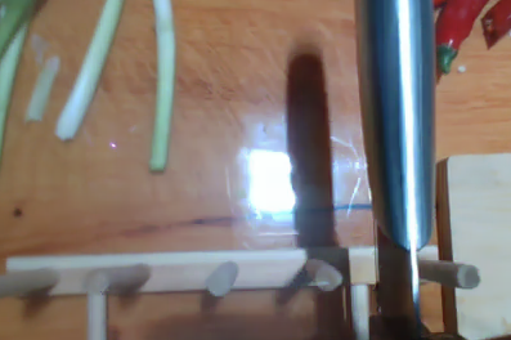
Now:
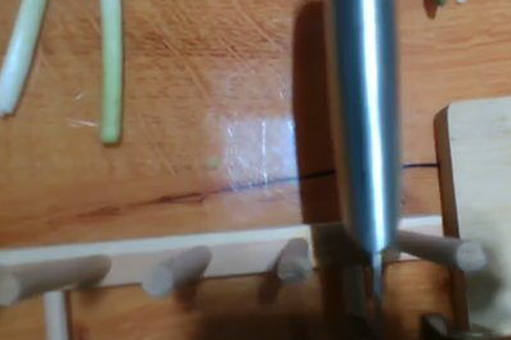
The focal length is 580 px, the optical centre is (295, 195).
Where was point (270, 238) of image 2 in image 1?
[290, 258]
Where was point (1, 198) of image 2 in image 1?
[56, 212]
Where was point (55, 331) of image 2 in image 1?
[96, 331]
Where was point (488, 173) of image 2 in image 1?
[479, 216]
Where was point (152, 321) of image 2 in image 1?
[179, 328]
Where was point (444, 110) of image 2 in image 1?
[444, 160]
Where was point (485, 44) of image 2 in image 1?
[480, 107]
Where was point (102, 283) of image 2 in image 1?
[141, 290]
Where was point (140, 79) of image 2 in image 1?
[186, 117]
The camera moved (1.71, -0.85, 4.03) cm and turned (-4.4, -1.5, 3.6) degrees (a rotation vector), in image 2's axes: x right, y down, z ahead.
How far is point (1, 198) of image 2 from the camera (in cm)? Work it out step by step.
Same point in image 1: (56, 212)
Lens distortion: small
Without the rotation = (56, 212) rotated by (4.4, 1.5, -3.6) degrees = (74, 182)
Shift in x = 74 - 1 = 73 px
Pixels from centre = 74 - 295 = -221 px
Depth = (focal length × move right - pixels from centre × move ahead) / shift = (580 × 1.71 - (-221) × 4.03) / 73 = (991.8 - (-890.63)) / 73 = 1882.43 / 73 = 25.8 cm
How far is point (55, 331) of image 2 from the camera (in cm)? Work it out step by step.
Same point in image 1: (96, 331)
Lens distortion: small
Without the rotation = (96, 331) rotated by (4.4, 1.5, -3.6) degrees = (123, 295)
Shift in x = 123 - 55 = 68 px
Pixels from centre = 123 - 295 = -172 px
Depth = (focal length × move right - pixels from centre × move ahead) / shift = (580 × 1.71 - (-172) × 4.03) / 68 = (991.8 - (-693.16)) / 68 = 1684.96 / 68 = 24.8 cm
